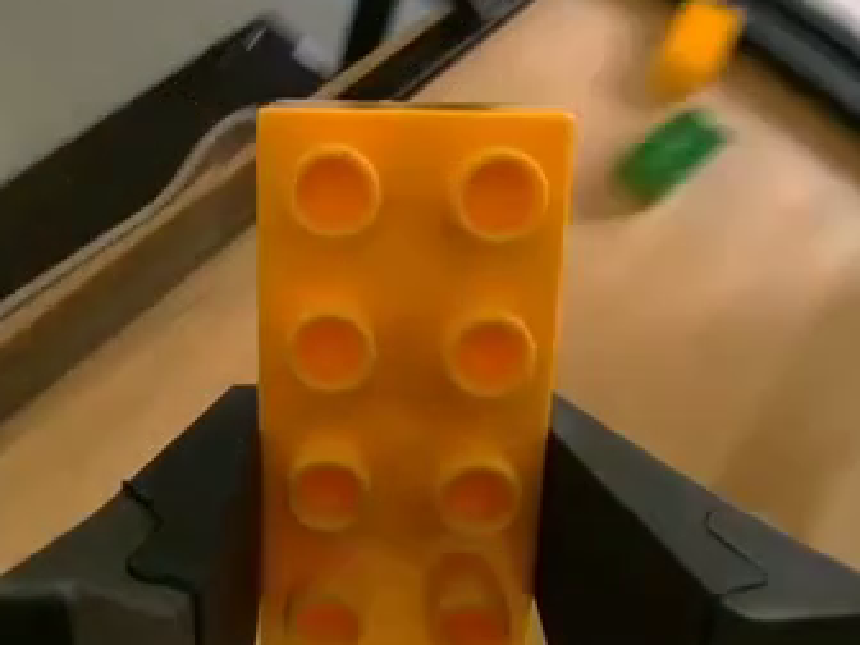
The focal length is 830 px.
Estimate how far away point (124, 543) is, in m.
0.07
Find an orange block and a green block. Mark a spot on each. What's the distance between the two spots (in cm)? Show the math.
Orange block: pixel (410, 203), depth: about 8.2 cm
Green block: pixel (661, 162), depth: about 45.0 cm
Offset across the image: about 18.4 cm
Depth offset = 45.0 - 8.2 = 36.8 cm
Distance = sqrt(offset across the image^2 + depth offset^2) = sqrt(18.4^2 + 36.8^2) = 41.1 cm
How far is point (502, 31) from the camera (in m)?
0.50
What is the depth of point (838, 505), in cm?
38.5
